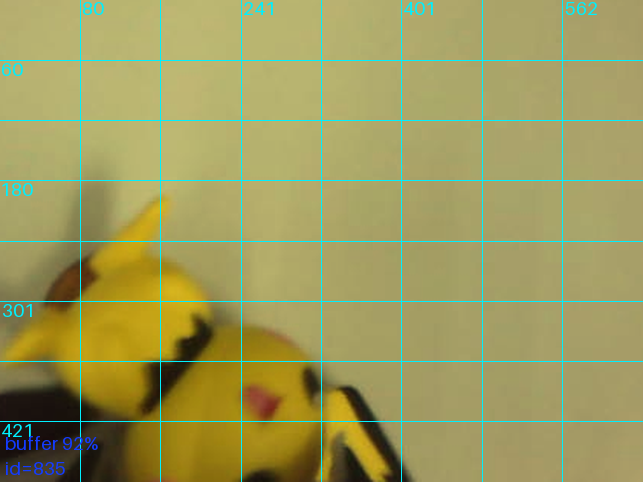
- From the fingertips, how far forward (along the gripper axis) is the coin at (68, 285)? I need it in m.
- 0.017 m
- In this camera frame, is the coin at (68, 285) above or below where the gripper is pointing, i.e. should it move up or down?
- up
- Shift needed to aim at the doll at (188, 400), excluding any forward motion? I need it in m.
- 0.003 m left and 0.011 m up
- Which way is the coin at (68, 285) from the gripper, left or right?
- left
